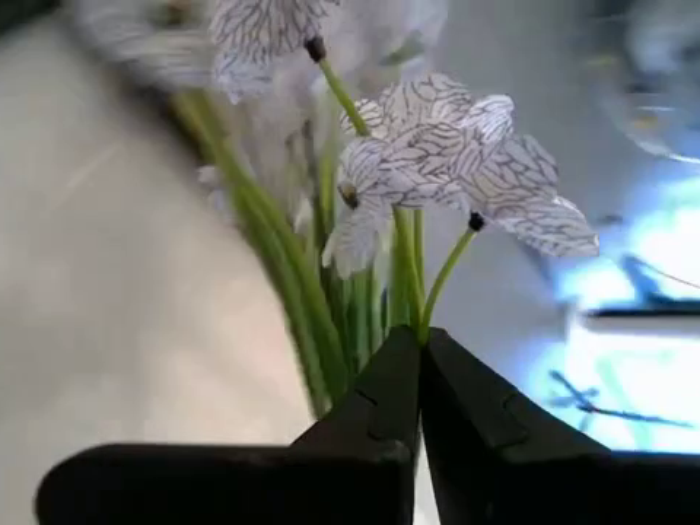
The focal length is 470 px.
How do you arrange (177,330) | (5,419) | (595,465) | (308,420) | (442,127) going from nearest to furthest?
(595,465)
(442,127)
(5,419)
(177,330)
(308,420)

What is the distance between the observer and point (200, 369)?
0.844ft

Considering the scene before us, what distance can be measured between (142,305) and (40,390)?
0.057 metres

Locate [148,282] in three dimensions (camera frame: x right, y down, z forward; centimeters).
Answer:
(-10.4, 1.0, 24.4)

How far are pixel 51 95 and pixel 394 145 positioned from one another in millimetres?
191

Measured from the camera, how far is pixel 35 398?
212 millimetres

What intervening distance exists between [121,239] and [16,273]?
46 mm

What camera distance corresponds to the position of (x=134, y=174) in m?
0.241

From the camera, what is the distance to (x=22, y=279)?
0.694ft

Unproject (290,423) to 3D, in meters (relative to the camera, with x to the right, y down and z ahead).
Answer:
(-0.036, 0.098, 0.287)

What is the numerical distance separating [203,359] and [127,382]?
3.9 centimetres

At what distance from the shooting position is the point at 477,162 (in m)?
0.112

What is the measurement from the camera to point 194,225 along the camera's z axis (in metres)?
0.260

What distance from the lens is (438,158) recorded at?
0.371ft

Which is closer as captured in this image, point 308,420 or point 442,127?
point 442,127

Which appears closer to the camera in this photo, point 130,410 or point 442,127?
point 442,127

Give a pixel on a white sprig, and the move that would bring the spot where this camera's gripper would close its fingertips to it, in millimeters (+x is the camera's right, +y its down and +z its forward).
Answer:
[430,139], offset (7, -50, 4)

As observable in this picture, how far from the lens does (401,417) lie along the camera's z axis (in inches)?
2.53
